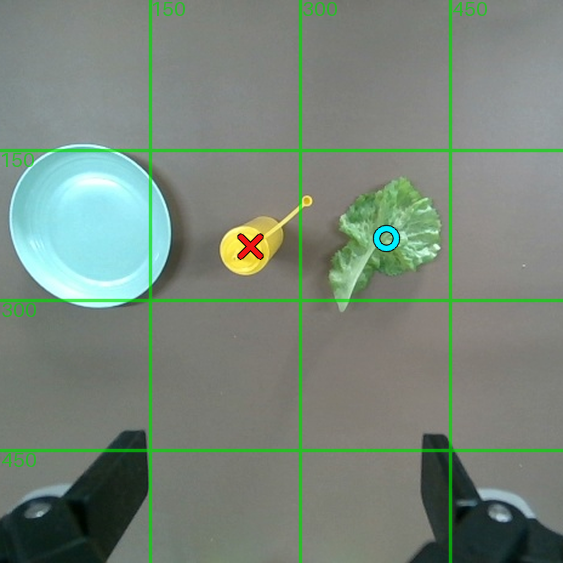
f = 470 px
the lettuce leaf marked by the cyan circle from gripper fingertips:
43.0 centimeters
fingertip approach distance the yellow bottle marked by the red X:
28.5 centimeters
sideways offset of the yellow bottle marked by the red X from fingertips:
5.1 centimeters to the left
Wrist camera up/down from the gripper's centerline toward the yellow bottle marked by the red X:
Up
